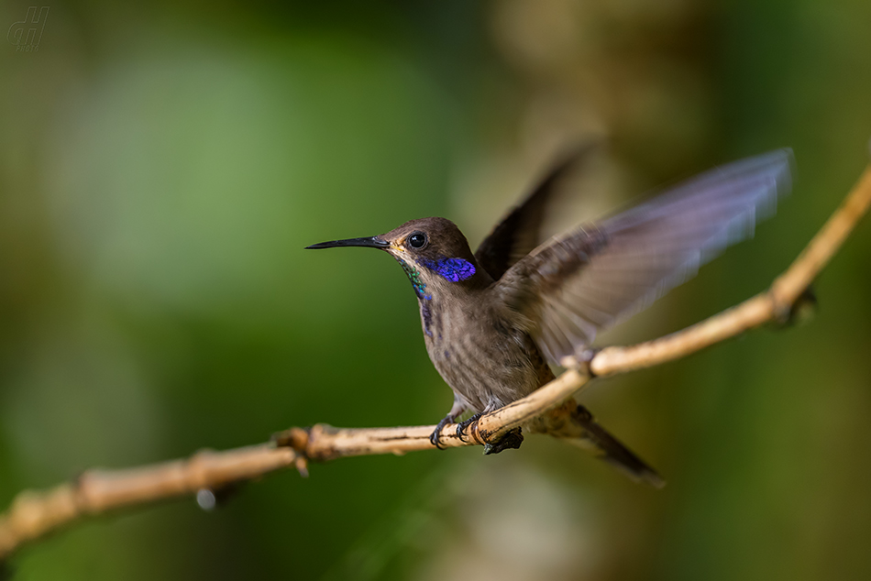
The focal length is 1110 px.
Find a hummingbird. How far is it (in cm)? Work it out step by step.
Pixel: (564, 285)
Edge pixels: (428, 347), (788, 182)
Span in pixels = sqrt((788 - 428)^2 + (347 - 182)^2) = 396 px
Physical span ≈ 6.6 cm
Distance from the camera = focal length * physical span / span in pixels = 1110 * 6.6 / 396 = 18.5 cm
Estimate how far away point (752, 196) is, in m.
0.15
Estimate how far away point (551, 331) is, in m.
0.19
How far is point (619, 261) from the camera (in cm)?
17.5
